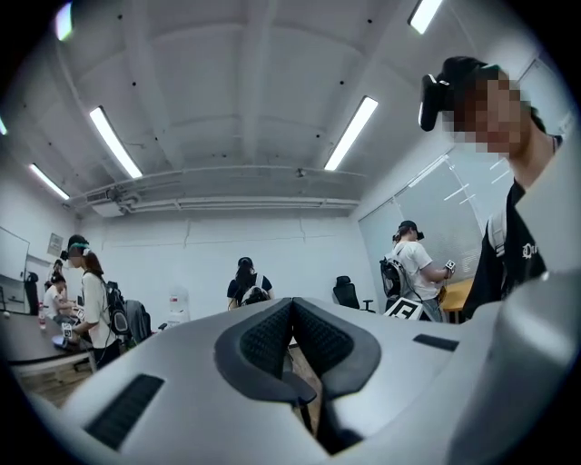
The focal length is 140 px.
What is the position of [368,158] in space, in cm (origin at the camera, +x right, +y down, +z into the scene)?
(171.4, -162.0, 256.8)

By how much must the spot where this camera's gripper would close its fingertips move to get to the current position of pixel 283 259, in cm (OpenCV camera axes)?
(-13.6, 48.8, 256.2)

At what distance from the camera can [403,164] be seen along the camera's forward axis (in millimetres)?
1827

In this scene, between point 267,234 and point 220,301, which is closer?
point 220,301

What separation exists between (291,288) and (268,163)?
104.62 inches

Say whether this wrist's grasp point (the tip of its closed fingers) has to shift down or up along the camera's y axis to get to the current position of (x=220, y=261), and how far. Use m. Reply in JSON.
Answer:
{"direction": "down", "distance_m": 0.492}

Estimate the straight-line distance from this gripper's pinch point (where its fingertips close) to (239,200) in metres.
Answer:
2.45

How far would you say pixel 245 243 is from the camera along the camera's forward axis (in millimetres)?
2614

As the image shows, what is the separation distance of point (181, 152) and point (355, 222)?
417.3 centimetres

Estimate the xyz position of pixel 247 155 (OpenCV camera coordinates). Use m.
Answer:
(-0.881, -1.575, 2.550)

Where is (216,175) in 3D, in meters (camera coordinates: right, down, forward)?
(-1.566, -1.199, 2.596)

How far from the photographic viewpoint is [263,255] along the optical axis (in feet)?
8.56

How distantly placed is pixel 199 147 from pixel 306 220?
274.2 cm

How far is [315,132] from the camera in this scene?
7.465ft

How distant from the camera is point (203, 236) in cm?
247.0

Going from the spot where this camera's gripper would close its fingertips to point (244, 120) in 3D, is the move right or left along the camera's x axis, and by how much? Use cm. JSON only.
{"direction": "left", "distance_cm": 77.1}

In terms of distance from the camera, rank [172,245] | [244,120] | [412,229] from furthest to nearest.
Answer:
[172,245] > [244,120] > [412,229]

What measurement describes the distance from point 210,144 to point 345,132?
238.6cm

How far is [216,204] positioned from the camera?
7.575ft

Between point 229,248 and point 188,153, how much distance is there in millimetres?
2110

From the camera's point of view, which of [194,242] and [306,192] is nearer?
[194,242]

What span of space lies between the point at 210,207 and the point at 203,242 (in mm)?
710

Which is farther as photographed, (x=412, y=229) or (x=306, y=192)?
(x=306, y=192)

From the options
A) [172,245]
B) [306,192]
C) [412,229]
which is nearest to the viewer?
[412,229]

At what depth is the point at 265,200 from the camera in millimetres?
2423

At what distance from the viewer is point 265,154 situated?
8.735 ft

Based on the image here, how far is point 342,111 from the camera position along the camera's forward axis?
1.86 metres
